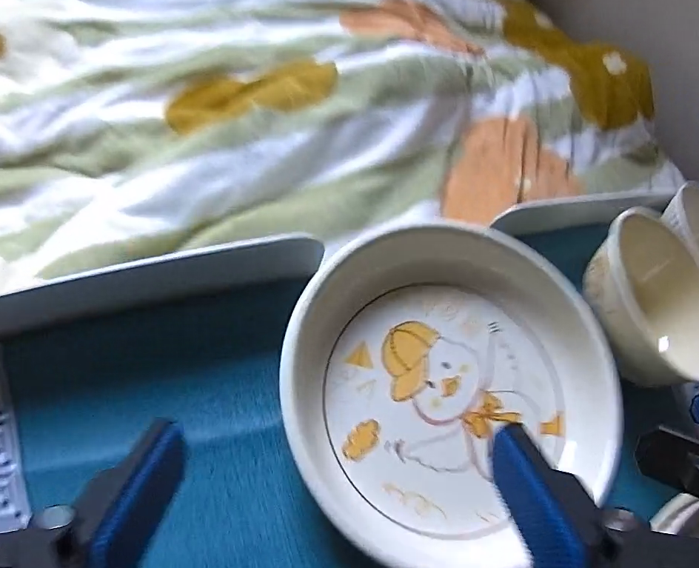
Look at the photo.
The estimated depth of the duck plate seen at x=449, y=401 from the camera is 21.6 cm.
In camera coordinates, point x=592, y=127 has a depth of 71.3 cm.
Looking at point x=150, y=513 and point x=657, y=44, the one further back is point x=657, y=44.
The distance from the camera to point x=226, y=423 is 19.0 cm.
